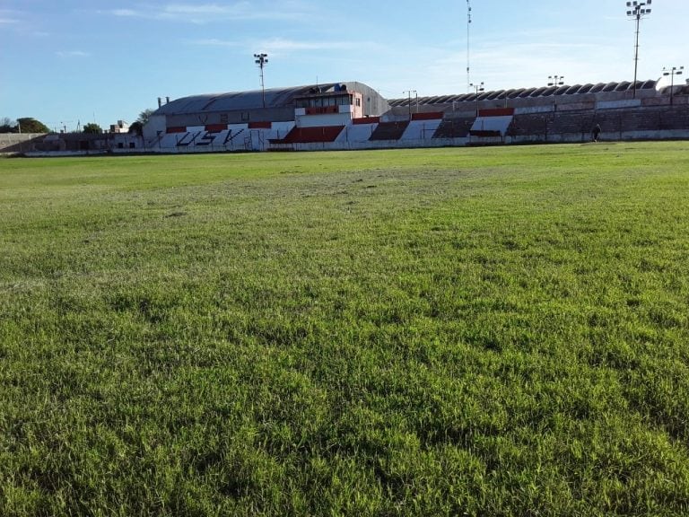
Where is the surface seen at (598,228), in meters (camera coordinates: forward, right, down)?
(7.98, 3.81, -0.45)

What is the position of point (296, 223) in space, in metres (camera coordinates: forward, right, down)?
(10.05, -0.91, -0.67)

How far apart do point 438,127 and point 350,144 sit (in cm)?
1243

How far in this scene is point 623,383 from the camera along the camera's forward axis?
331cm

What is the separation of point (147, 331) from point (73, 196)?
1571 cm

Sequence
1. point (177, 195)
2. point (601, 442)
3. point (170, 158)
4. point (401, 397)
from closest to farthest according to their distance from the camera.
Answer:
point (601, 442) → point (401, 397) → point (177, 195) → point (170, 158)

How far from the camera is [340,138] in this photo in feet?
258

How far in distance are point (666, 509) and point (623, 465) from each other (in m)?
0.28

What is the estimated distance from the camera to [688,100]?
64688mm

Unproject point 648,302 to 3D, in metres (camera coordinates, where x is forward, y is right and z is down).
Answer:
(4.67, 2.66, 0.38)

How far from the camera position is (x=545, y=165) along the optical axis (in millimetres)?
22875

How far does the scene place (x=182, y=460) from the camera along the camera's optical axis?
2744 millimetres

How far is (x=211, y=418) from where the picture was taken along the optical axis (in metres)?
3.10

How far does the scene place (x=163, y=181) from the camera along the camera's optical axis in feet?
78.7

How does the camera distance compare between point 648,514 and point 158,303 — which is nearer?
point 648,514

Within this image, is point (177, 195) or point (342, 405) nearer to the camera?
point (342, 405)

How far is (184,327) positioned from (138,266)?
2.82m

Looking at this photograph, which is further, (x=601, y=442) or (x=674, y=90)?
(x=674, y=90)

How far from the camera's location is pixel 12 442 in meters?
2.97

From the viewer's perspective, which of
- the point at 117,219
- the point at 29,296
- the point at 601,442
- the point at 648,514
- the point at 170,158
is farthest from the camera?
the point at 170,158

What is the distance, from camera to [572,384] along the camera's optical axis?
3.33 meters

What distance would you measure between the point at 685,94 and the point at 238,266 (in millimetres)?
80016

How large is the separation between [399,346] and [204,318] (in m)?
1.84
